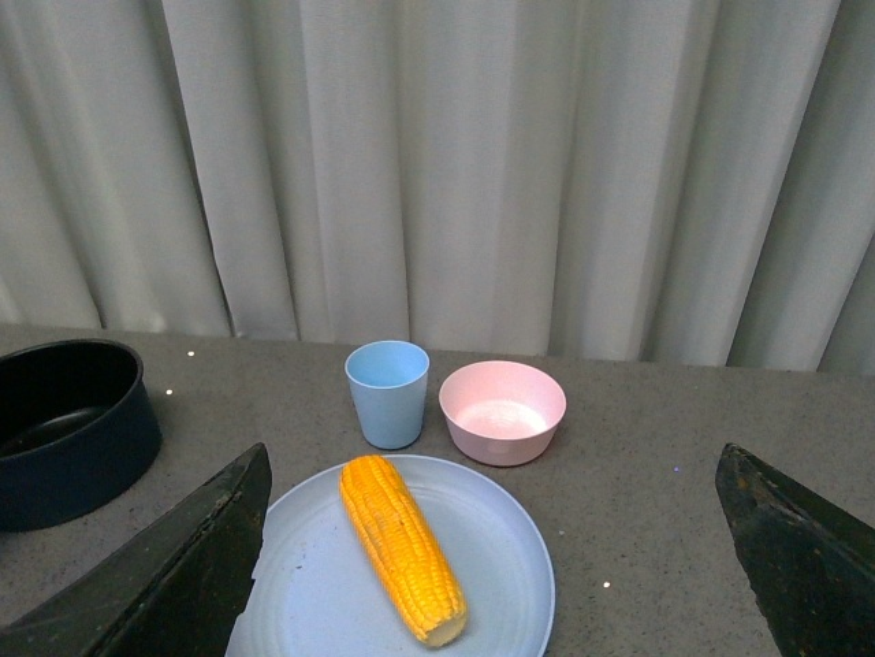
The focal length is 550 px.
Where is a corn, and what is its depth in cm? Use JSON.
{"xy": [402, 548], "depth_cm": 36.6}
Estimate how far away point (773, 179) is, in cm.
53.2
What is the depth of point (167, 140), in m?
0.574
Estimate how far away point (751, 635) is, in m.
0.363
